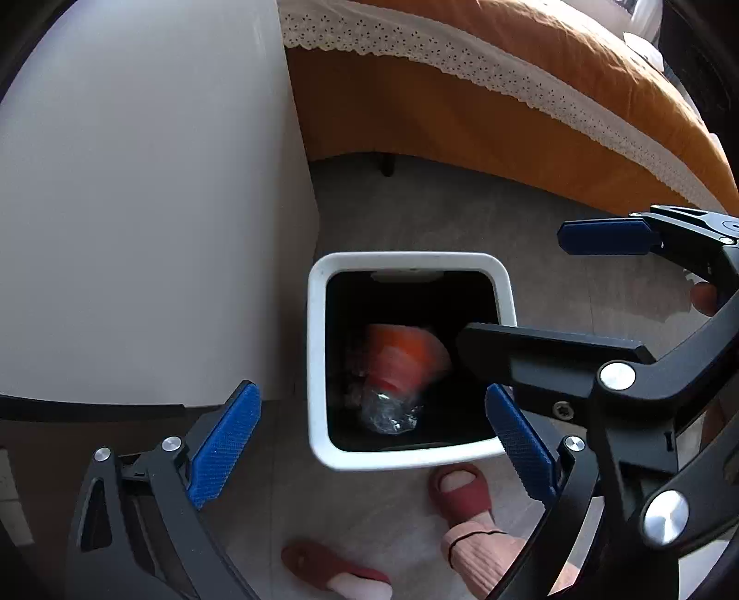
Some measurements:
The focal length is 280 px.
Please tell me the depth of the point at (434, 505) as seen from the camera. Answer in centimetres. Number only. 45.7
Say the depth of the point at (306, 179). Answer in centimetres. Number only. 38.1
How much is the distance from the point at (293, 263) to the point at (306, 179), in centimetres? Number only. 12.8
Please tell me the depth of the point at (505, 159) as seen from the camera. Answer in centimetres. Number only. 45.3
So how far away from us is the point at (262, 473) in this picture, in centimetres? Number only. 46.4
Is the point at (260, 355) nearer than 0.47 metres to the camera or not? Yes
